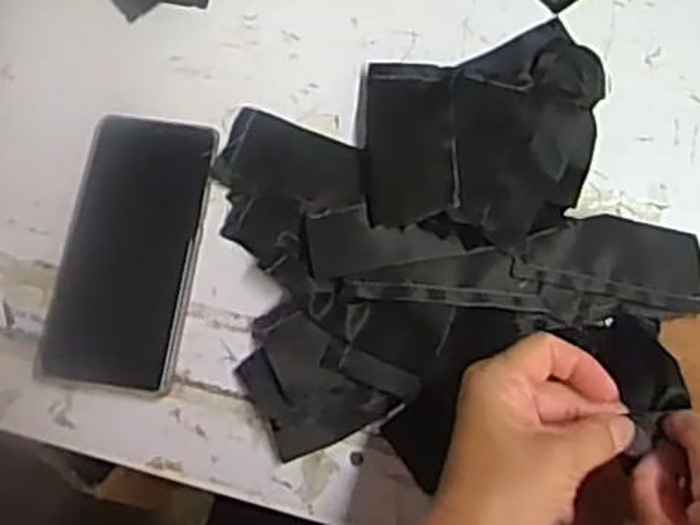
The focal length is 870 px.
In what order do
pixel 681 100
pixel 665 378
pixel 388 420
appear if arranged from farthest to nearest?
pixel 681 100 > pixel 388 420 > pixel 665 378

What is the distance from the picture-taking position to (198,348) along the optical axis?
0.517 m

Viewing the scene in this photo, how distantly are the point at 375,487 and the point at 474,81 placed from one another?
246mm

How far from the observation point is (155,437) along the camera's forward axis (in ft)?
1.659

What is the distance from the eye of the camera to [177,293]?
522 mm

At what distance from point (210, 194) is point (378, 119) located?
112mm

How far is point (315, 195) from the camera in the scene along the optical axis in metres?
0.524

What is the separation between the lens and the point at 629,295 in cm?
49.2

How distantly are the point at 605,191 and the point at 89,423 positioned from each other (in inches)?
13.17

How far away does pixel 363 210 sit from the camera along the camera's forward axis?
0.514 metres

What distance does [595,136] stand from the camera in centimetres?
52.7

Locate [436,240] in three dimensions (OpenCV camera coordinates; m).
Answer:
(0.049, -0.014, 0.500)

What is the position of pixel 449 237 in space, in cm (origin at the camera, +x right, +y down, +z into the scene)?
(5.7, -1.6, 50.4)

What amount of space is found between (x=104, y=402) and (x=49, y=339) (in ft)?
0.160

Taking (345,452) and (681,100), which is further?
(681,100)

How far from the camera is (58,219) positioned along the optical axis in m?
0.543

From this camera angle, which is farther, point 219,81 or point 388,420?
point 219,81

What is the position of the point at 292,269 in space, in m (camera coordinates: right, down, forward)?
(-0.033, 0.003, 0.500)

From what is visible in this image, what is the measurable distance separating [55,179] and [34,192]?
15 mm

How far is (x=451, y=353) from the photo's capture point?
0.482 m

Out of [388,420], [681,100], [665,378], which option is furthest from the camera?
[681,100]

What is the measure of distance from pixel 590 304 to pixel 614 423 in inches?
3.45
